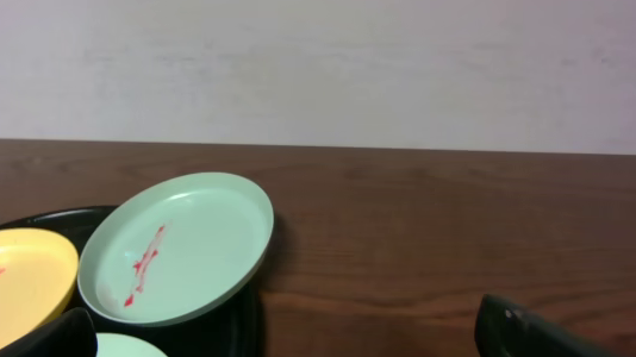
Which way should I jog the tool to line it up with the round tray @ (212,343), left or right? Left.
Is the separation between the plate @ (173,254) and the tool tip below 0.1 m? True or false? false
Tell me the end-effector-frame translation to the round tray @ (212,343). Left: 0.048 m / down: 0.155 m / forward: 0.147 m.
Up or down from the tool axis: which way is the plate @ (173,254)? Down.
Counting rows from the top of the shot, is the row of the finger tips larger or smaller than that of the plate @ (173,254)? Larger.
